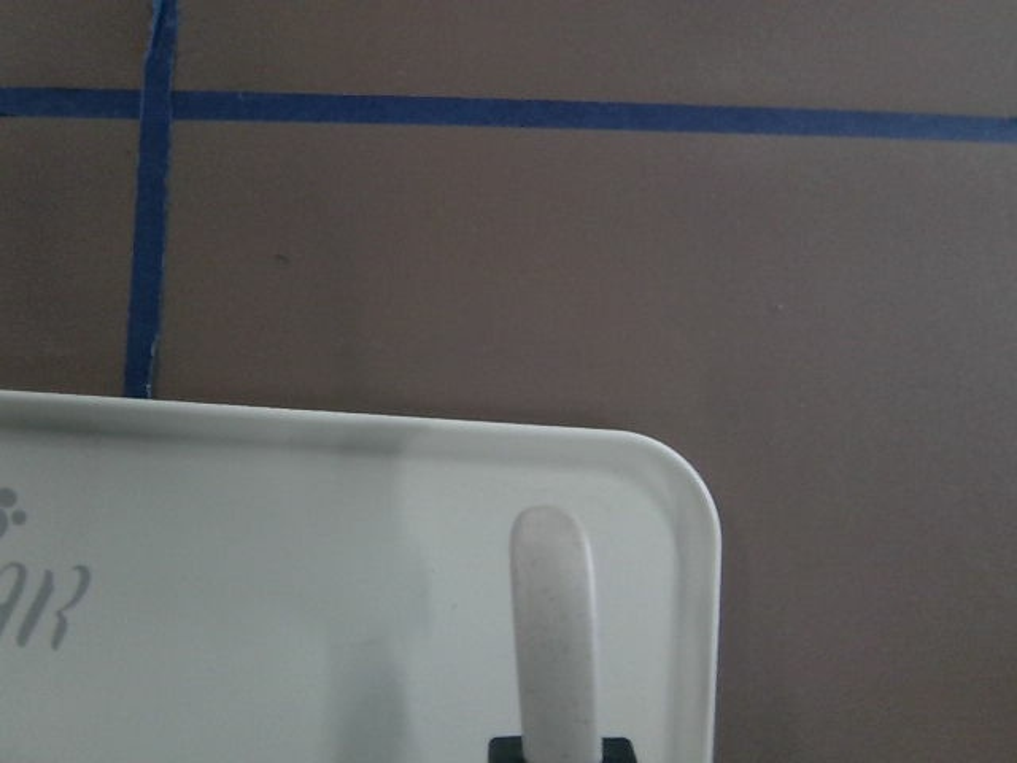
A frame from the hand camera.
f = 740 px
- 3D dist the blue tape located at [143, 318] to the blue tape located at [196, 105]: 7.2 cm
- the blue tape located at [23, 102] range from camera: 23.4 cm
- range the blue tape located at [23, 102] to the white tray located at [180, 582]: 16.0 cm
